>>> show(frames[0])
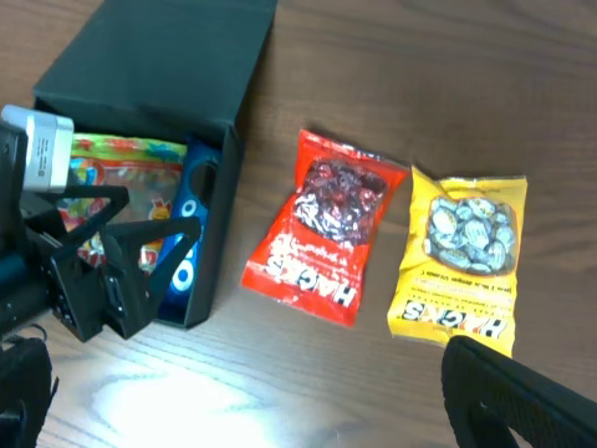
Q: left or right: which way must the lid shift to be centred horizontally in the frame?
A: right
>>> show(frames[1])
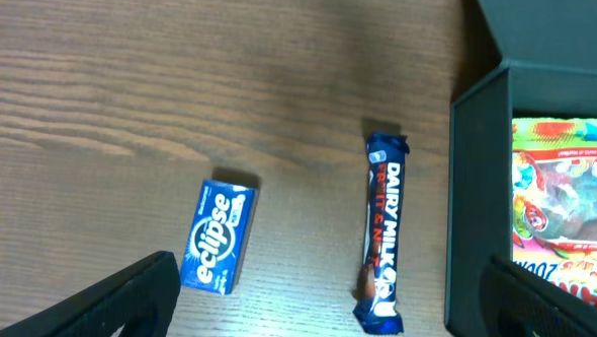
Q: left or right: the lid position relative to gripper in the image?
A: right
